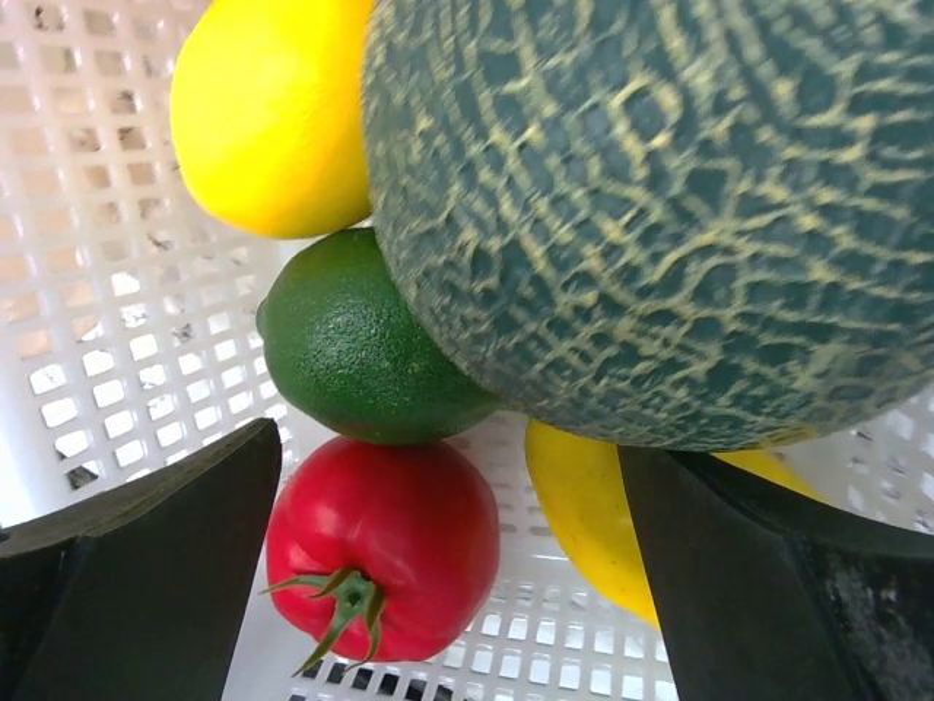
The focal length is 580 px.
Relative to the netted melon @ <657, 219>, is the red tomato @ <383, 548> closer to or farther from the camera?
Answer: farther
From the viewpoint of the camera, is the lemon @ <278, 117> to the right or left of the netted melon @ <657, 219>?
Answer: left
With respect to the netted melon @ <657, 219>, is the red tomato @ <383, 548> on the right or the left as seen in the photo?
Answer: left
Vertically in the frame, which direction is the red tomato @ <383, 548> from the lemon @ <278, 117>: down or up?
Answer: down
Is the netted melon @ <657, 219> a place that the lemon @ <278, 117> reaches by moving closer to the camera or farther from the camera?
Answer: closer
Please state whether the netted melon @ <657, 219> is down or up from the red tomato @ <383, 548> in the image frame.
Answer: up
